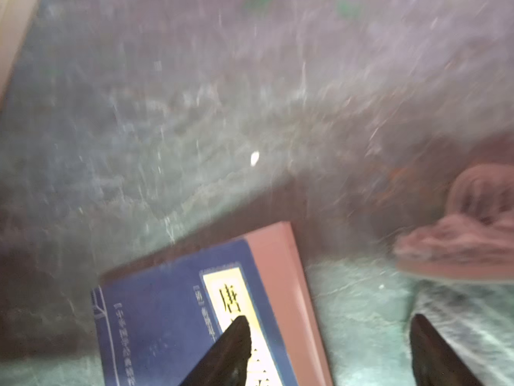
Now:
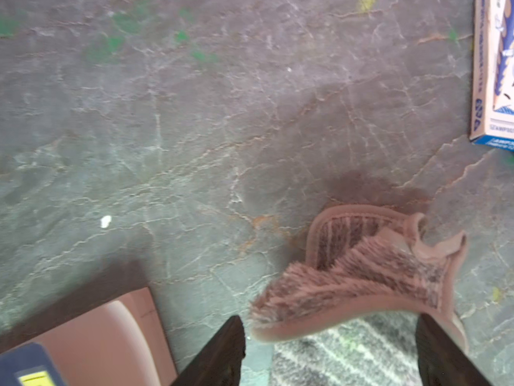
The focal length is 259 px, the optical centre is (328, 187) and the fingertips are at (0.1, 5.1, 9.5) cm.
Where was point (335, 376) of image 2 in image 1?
[491, 335]
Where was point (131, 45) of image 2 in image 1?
out of view
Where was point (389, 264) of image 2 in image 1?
out of view
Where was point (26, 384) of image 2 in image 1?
[208, 282]
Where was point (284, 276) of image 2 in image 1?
[440, 223]
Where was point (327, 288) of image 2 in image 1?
[497, 243]
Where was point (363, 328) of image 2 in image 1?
out of view
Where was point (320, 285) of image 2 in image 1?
[487, 238]
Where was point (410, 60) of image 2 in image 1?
out of view
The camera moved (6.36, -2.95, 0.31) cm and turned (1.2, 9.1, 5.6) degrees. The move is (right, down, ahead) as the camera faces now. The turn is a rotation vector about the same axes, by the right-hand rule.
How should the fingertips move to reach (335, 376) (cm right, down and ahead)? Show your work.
In image 1: (491, 335)
Lens distortion: small
Without the rotation = (491, 335) rotated by (-1.2, -9.1, -5.6) degrees = (452, 316)
Disparity in x = 452 - 335 = 117 px
Pixels from centre = 452 - 328 = 124 px
Depth = (focal length * move right - pixels from centre * move ahead) / disparity = (259 * 6.36 - 124 * 0.31) / 117 = (1647.24 - 38.44) / 117 = 1608.8 / 117 = 13.8 cm
Right of the camera: about 0.4 cm
Down from the camera: about 9.4 cm
Offset = (right, down, depth) - fingertips = (0.4, 9.4, 13.8) - (0.1, 5.1, 9.5) = (0.3, 4.3, 4.3) cm
Between the fingers? no
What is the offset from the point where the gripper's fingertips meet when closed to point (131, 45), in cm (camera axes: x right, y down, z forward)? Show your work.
In image 1: out of view, so can't triangulate
Depth by eye: about 18.4 cm
Right of the camera: about -14.1 cm
Down from the camera: about -9.4 cm
Offset = (right, down, depth) - fingertips = (-14.1, -9.4, 18.4) - (0.1, 5.1, 9.5) = (-14.2, -14.5, 8.9) cm
Between the fingers? no
